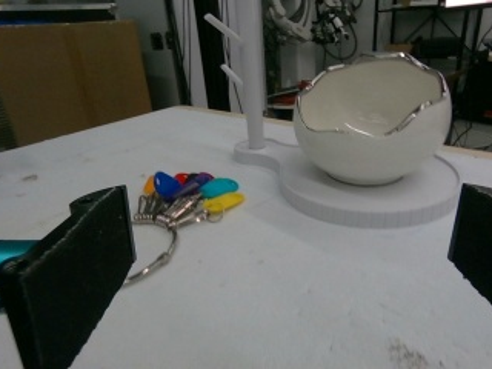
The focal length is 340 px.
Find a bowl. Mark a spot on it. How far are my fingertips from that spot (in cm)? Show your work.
Where the fingertips would meet: at (281, 203), depth ~ 11.2 cm
Bowl: at (374, 106), depth ~ 34.3 cm
Forward = object depth - fingertip depth = 34.3 - 11.2 = 23.1 cm
Right of the fingertips ~ 11.4 cm
Down from the fingertips ~ -8.6 cm
Straight-line distance = sqrt(forward**2 + right**2 + down**2) = sqrt(23.1**2 + 11.4**2 + (-8.6)**2) = 27.2 cm
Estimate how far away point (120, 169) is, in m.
0.423
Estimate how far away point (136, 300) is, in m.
0.213
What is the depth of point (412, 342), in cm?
16.7
